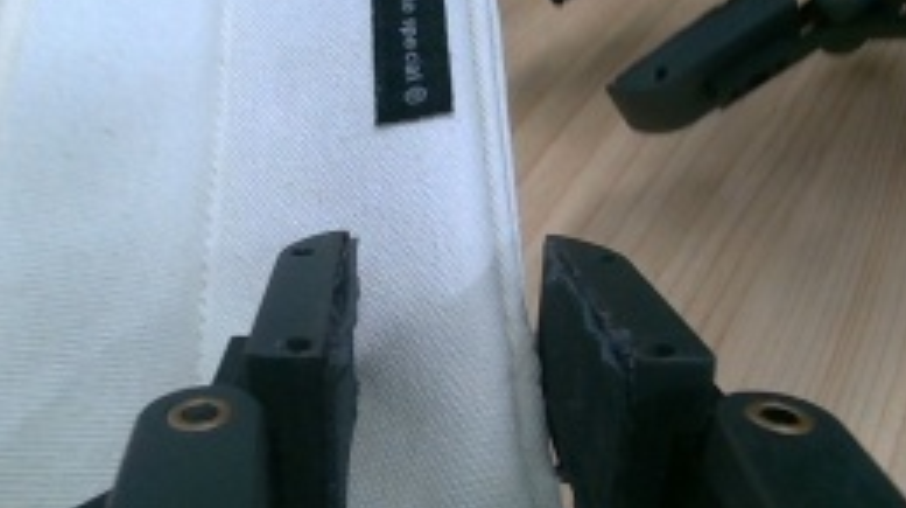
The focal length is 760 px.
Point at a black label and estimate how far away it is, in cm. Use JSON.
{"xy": [411, 43], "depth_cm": 15.8}
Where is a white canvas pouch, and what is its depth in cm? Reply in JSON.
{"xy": [155, 141], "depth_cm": 16.5}
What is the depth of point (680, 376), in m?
0.075
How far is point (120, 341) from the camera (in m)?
0.142
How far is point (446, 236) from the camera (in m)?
0.127
